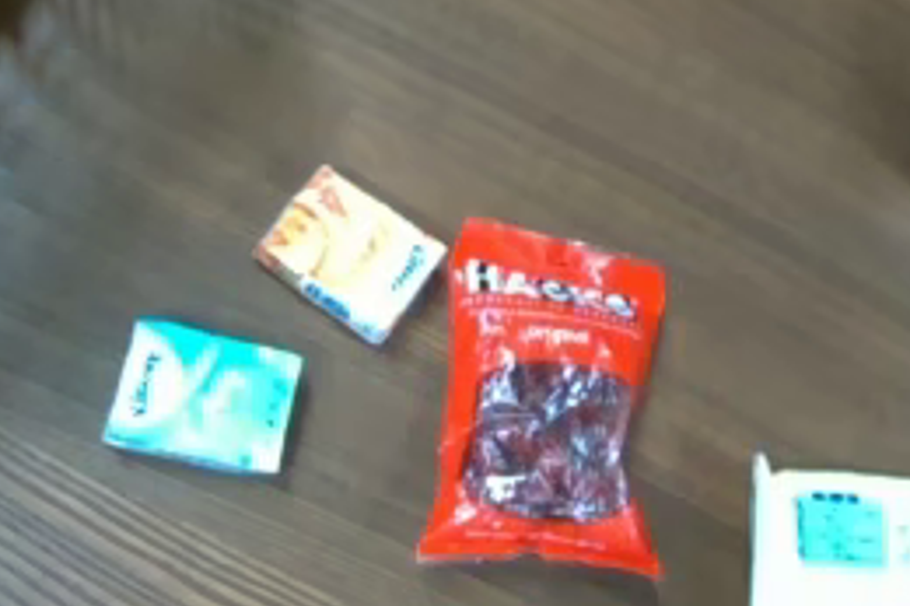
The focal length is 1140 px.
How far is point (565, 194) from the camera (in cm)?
60.0
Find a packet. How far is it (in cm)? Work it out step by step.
Location: (554, 303)
Edges: (539, 555), (558, 240)
Size in pixels = √((558 − 539)² + (555 − 240)²) = 316 px
Physical size ≈ 15.5 cm
Distance from the camera = focal length × physical size ÷ size in pixels = 1140 × 15.5 ÷ 316 = 55.9 cm
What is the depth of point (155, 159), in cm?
53.7
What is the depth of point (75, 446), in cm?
48.5
